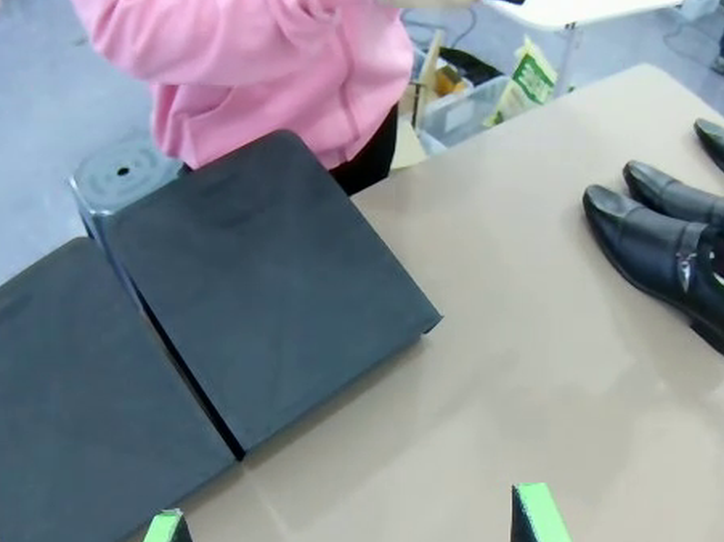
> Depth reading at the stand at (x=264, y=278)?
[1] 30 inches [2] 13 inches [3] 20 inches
[3] 20 inches
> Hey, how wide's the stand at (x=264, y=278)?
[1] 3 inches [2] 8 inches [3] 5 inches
[2] 8 inches
